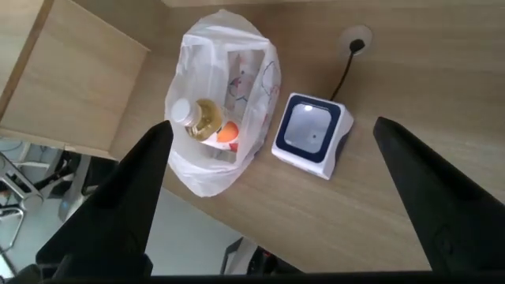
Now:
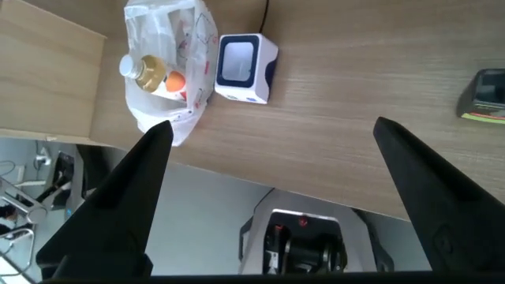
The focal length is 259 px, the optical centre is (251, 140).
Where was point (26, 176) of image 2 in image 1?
[29, 156]
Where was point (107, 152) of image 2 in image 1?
hidden
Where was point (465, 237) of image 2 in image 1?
on the gripper
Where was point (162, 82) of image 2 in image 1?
[214, 133]
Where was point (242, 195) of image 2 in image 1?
hidden
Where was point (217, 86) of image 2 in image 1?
[275, 148]
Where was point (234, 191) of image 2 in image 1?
hidden
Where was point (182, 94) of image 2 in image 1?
[231, 146]
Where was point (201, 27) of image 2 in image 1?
[269, 76]
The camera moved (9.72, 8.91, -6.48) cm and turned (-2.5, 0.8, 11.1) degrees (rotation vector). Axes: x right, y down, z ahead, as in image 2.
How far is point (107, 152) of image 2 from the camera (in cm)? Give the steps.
Same point in image 1: hidden, so can't triangulate
Depth by eye ~ 189.8 cm
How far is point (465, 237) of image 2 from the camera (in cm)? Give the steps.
Same point in image 1: it moves with the camera, so can't triangulate
Depth by eye ~ 7.1 cm
